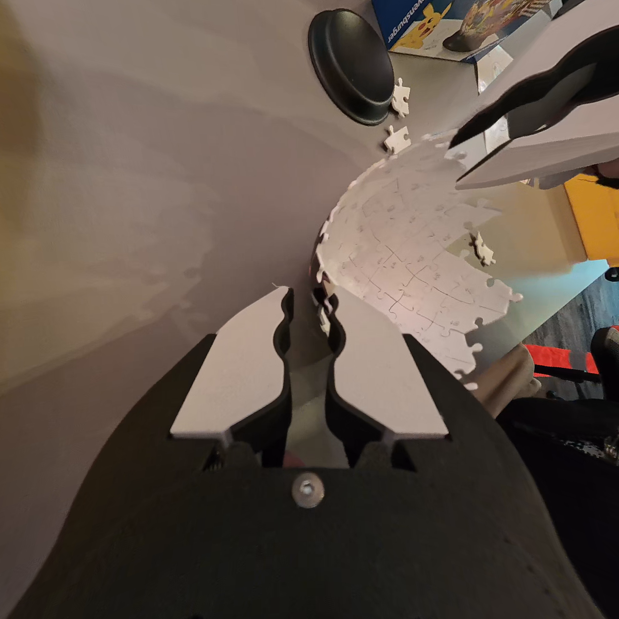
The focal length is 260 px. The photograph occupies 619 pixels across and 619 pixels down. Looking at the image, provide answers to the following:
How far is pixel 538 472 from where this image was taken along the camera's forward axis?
23.5 centimetres

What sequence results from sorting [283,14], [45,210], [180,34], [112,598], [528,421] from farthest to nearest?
[528,421], [283,14], [180,34], [45,210], [112,598]

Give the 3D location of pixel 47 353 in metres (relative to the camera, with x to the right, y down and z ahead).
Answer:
(-0.111, 0.019, 0.110)

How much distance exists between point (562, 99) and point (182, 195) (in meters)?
0.215

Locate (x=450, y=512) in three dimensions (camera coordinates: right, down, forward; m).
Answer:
(0.025, 0.036, 0.046)

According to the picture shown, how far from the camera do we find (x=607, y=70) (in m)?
0.127

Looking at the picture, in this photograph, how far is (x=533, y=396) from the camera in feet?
1.209

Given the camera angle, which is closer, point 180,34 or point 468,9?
point 180,34

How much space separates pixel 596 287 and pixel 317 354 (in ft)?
14.542

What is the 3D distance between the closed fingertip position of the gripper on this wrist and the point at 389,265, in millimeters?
83

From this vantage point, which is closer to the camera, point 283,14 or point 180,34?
point 180,34

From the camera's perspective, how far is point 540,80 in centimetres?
12.2

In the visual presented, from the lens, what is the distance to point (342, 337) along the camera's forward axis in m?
0.092

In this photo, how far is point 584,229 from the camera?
51.6 centimetres

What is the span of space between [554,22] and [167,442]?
227 millimetres

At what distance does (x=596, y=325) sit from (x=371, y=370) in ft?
14.280

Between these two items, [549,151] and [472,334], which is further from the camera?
[472,334]

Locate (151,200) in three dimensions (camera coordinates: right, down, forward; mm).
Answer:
(-82, -57, 135)

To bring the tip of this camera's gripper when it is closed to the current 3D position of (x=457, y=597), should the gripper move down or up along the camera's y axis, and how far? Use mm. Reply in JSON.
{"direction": "down", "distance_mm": 52}

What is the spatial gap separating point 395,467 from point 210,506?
42 mm

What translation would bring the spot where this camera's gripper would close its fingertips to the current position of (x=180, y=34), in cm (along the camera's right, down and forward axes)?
(-7.5, -14.8, 0.7)

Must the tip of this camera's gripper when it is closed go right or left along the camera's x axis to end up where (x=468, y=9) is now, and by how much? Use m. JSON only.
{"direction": "right", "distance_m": 0.146}

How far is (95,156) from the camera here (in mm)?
124

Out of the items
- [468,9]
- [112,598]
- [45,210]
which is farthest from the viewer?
[468,9]

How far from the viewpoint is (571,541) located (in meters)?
0.191

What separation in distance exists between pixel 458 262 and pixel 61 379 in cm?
24.0

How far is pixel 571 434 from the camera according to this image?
259 millimetres
